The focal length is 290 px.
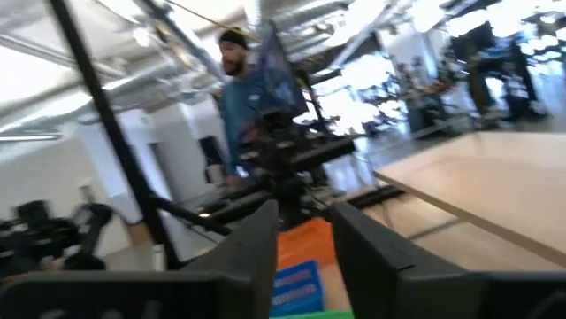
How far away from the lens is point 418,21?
3.824 m

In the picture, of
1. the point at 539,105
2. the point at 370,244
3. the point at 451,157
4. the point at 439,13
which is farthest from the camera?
the point at 439,13

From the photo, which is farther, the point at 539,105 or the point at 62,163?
the point at 62,163

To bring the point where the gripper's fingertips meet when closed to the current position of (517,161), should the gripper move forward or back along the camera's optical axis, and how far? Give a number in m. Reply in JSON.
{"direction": "forward", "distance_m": 0.209}

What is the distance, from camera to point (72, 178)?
148.92 inches

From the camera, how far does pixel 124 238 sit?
380.1 cm

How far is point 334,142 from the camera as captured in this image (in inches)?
44.85

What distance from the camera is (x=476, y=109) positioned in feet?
11.907

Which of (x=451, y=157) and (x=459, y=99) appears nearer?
(x=451, y=157)

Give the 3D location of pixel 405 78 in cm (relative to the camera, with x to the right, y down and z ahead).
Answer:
(165.8, -111.8, 388.5)

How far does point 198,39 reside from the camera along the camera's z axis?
11.365 ft

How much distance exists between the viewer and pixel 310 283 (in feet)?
1.509

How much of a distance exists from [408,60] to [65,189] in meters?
4.883

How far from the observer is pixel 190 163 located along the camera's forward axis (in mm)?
4222

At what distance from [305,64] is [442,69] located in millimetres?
1809

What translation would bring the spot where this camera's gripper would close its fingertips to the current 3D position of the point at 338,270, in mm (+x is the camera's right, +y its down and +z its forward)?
(88, 178, 407)

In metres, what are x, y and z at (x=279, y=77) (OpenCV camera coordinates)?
(-0.018, -0.370, 1.281)

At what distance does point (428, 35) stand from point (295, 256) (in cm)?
421.4

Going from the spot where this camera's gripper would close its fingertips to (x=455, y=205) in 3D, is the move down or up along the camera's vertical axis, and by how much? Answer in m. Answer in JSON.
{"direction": "down", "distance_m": 0.024}

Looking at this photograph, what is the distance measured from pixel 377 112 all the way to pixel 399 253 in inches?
164.22

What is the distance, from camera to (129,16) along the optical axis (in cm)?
284.6

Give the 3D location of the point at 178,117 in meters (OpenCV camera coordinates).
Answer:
(-1.529, -0.635, 4.189)

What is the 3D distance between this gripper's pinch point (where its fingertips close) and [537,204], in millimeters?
224

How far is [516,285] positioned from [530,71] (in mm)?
4552

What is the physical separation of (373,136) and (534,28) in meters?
2.199

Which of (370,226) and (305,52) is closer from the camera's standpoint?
(370,226)

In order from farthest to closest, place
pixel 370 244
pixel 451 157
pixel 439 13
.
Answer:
pixel 439 13, pixel 451 157, pixel 370 244
